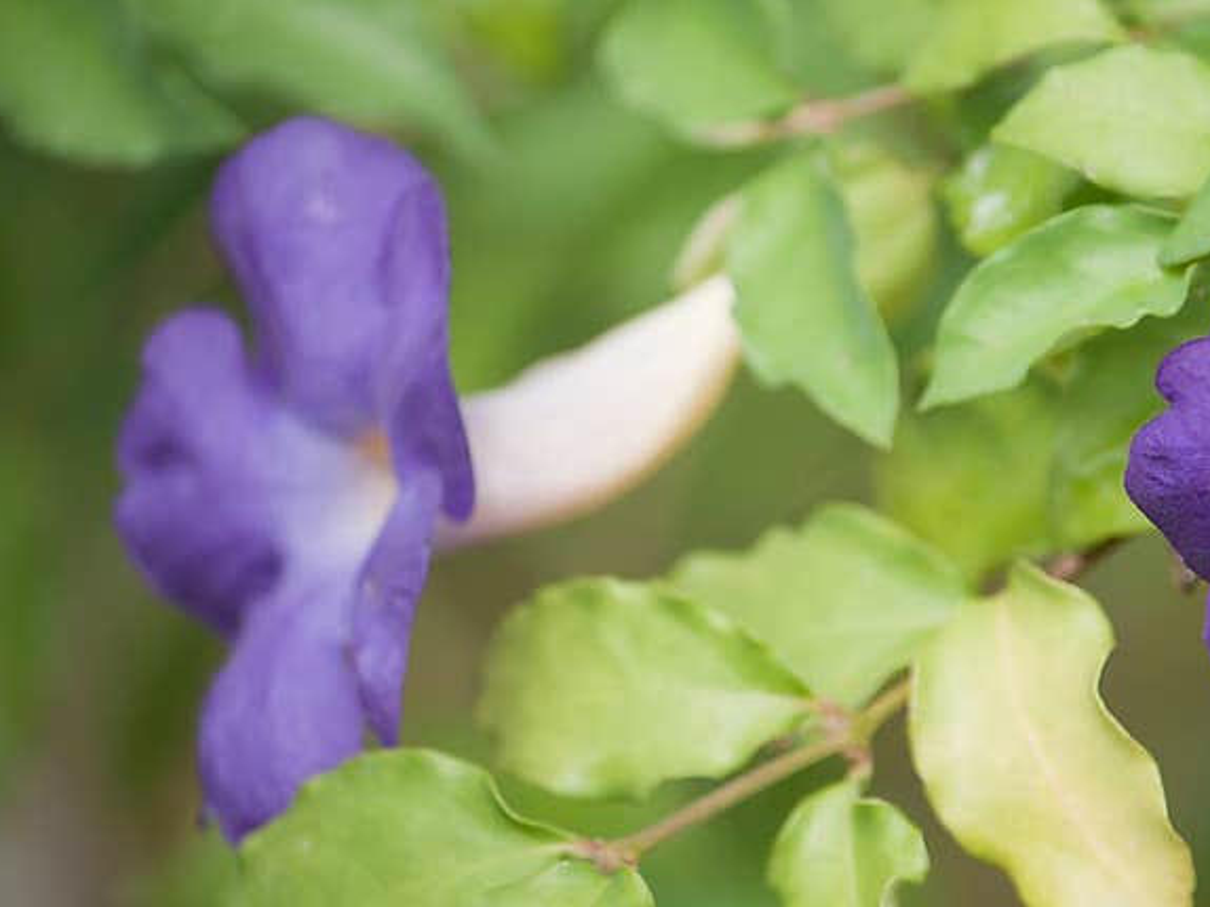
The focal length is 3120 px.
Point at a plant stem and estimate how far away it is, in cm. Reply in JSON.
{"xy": [753, 779], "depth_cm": 22.4}
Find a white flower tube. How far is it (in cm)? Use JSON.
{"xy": [597, 414], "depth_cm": 25.0}
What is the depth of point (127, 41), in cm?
26.4
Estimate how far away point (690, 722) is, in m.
0.225
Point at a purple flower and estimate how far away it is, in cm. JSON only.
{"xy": [300, 454], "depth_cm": 25.9}
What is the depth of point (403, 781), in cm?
22.2
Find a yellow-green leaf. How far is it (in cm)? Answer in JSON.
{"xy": [1050, 770], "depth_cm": 21.3}
